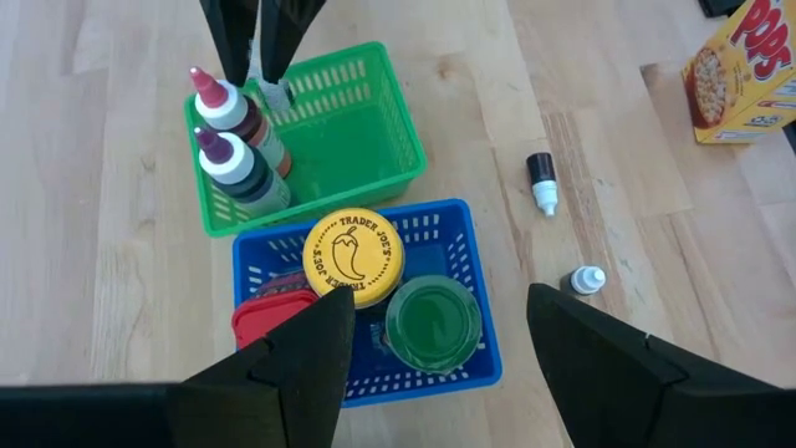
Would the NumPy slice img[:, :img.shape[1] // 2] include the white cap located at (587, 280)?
No.

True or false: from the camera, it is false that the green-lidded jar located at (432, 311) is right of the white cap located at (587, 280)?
True.

